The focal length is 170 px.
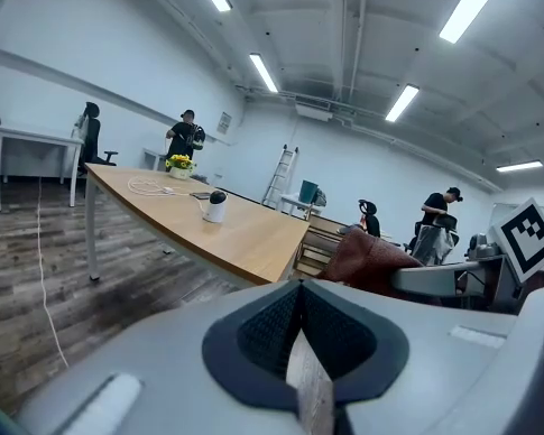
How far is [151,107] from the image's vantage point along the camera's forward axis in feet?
7.722

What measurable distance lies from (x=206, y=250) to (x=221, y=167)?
490.1 cm

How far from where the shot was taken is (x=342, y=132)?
3857 mm

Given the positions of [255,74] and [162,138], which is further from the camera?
[255,74]

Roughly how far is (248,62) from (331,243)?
4094mm

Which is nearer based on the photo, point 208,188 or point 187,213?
point 187,213

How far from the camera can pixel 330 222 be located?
5.940 ft

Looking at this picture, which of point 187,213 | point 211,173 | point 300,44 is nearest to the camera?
point 187,213

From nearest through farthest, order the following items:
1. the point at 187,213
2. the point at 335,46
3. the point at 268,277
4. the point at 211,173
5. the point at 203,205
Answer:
the point at 268,277, the point at 187,213, the point at 203,205, the point at 335,46, the point at 211,173

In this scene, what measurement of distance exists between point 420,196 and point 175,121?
6.000 m

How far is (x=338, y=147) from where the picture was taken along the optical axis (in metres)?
3.936

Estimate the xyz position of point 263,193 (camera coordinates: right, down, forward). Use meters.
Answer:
(-0.254, -0.659, 4.647)

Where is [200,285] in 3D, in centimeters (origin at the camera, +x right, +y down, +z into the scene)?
(-57.4, 54.0, 130.2)

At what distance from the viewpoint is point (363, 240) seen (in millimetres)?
202

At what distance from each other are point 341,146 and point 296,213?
2135mm

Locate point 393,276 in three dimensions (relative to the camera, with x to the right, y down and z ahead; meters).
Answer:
(0.142, 0.075, 0.169)

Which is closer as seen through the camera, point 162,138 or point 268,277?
point 268,277

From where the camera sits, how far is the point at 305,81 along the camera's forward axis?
3191 mm

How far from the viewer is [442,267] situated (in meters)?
0.121

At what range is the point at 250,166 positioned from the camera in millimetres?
4703

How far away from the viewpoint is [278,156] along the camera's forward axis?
14.573 feet

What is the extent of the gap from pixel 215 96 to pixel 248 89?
0.896 metres

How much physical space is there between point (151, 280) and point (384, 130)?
499.3 cm
